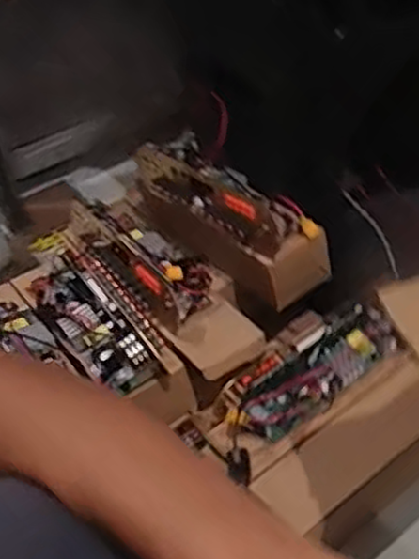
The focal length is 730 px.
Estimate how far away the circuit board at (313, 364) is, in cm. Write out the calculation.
Edge pixels: (230, 435), (384, 314)
Actual size ≈ 22.9 cm
Size in pixels = √((384 − 230)² + (435 − 314)²) = 196 px
Depth = focal length × actual size / size in pixels = 730 × 22.9 / 196 = 85.3 cm
